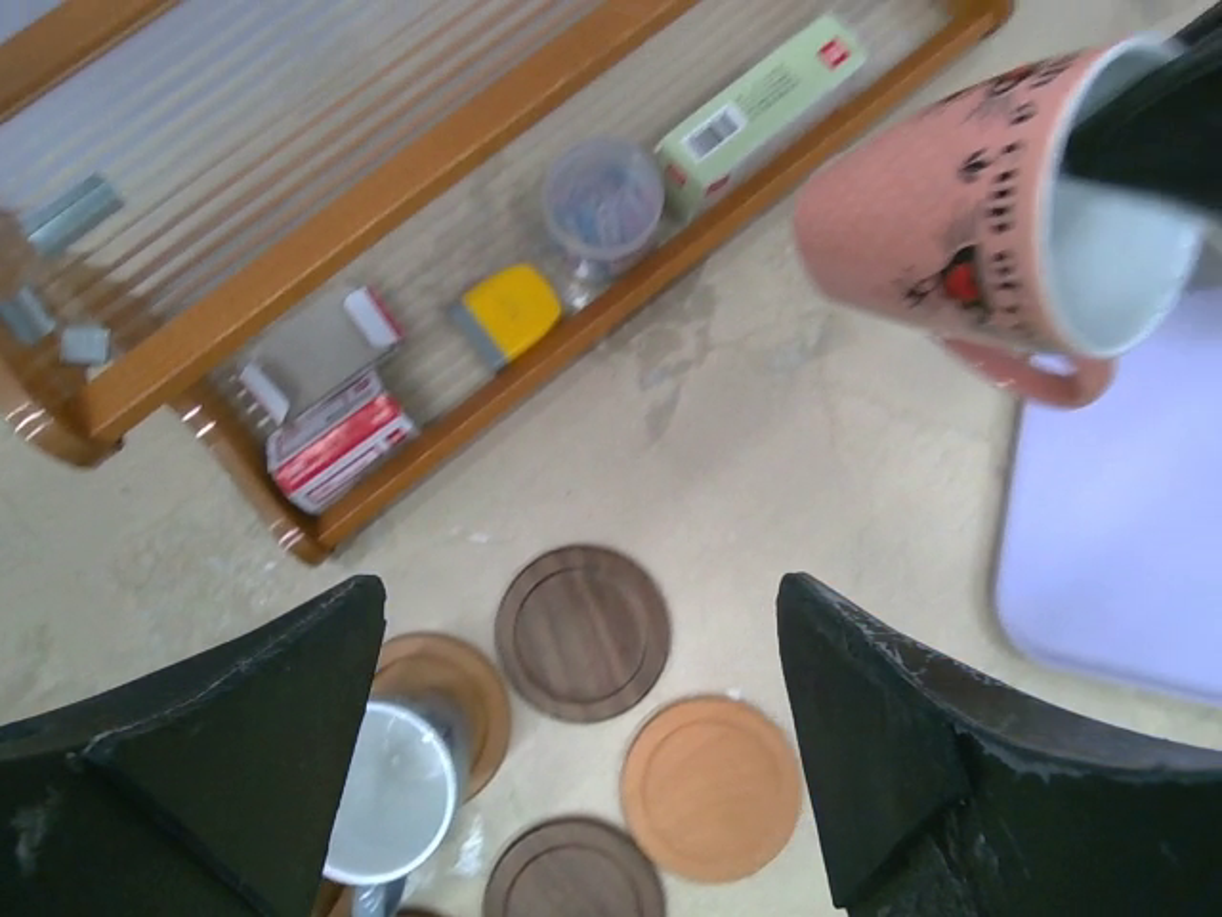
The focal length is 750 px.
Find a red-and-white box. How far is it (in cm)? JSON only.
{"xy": [319, 453], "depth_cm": 36.4}
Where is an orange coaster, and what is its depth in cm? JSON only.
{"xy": [711, 782], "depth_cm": 37.4}
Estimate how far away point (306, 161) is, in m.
0.426
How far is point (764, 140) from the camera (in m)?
0.371
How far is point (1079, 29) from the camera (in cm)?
44.0
